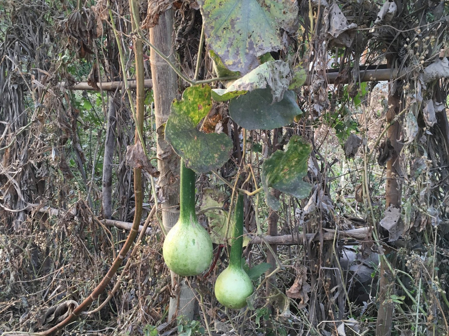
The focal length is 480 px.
Looking at the bamboo pole at (330, 79), how wide is it, in centimeters?
Best guess: 2.9 centimetres.
I'm wondering how far the diseased leaf with brown spots at (192, 138) is from the small green gourd at (187, 234). I need it in centimeters.
Somewhere around 23.6 centimetres.
depth from camera for the bamboo pole at (330, 79)
I need it in centimeters.
Somewhere near 163.4 centimetres.
Looking at this picture, how long is the bottle gourd at (235, 272), in centimeters?
28.3 centimetres or so.
Which is bigger in real life, the small green gourd at (187, 234) or the diseased leaf with brown spots at (192, 138)?
the small green gourd
